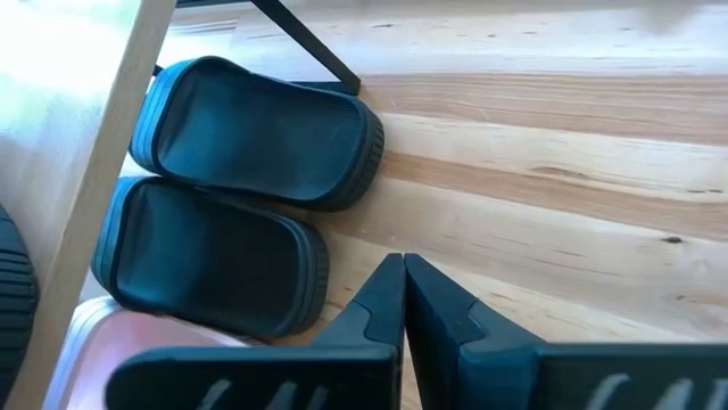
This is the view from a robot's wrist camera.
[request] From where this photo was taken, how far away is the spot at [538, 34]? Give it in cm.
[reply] 21.9 cm.
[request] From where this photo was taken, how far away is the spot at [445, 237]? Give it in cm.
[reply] 21.9 cm.
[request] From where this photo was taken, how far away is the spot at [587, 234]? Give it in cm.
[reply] 18.7 cm.
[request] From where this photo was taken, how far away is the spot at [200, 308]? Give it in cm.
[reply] 25.6 cm.
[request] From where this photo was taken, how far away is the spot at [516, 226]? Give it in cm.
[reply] 20.3 cm.
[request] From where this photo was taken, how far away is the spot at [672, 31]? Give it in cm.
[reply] 19.0 cm.
